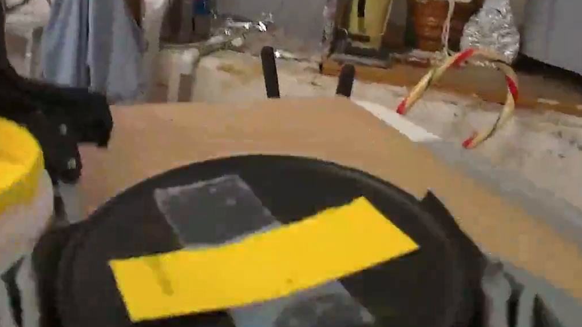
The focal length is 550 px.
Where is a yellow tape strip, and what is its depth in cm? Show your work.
Location: (329, 244)
Endpoints: (122, 297), (397, 228)
Apparent size = sqrt((397 - 122)^2 + (297 - 228)^2) = 284 px
Physical size ≈ 5.0 cm
Distance = focal length * physical size / apparent size = 550 * 5.0 / 284 = 9.7 cm
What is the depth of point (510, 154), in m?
1.24
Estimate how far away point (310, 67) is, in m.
1.38
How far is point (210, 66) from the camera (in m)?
1.41
